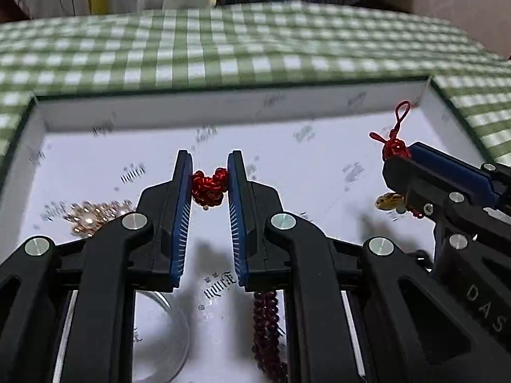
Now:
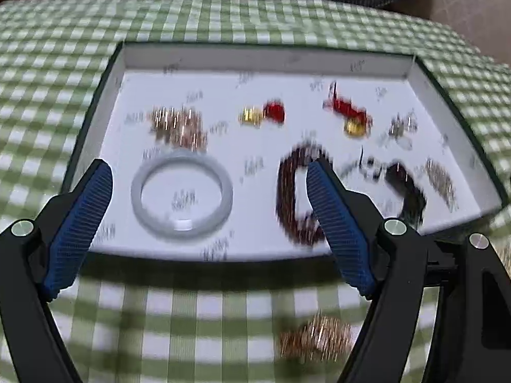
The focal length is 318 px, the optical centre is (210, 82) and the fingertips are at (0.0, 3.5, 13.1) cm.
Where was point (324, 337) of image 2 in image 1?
out of view
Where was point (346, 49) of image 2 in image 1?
[342, 79]
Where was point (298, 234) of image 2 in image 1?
[283, 377]
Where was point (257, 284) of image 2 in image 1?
out of view
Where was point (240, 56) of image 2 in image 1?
[197, 105]
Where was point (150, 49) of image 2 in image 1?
[76, 104]
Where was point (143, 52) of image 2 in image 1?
[67, 108]
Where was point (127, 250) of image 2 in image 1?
out of view
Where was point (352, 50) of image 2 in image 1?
[349, 80]
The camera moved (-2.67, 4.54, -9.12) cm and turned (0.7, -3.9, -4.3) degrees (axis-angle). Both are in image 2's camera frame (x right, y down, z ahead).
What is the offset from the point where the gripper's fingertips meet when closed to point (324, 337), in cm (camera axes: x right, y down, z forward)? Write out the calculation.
Same point in image 1: out of view, so can't triangulate
Estimated depth ≈ 12.6 cm
Right of the camera ≈ 6.4 cm
Down from the camera ≈ 14.3 cm
From the fingertips = (right, down, depth) - fingertips = (6.4, 14.3, 12.6) - (0.0, 3.5, 13.1) = (6.4, 10.8, -0.5) cm
If I closed now, would that point be between the fingertips? no
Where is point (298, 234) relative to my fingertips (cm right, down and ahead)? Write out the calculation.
Same point in image 1: (283, 377)
Lens distortion: too large to triangulate
Estimated depth ≈ 18.6 cm
Right of the camera ≈ 5.8 cm
Down from the camera ≈ 10.0 cm
From the fingertips = (right, down, depth) - fingertips = (5.8, 10.0, 18.6) - (0.0, 3.5, 13.1) = (5.8, 6.5, 5.5) cm
If I closed now, would that point be between the fingertips? no
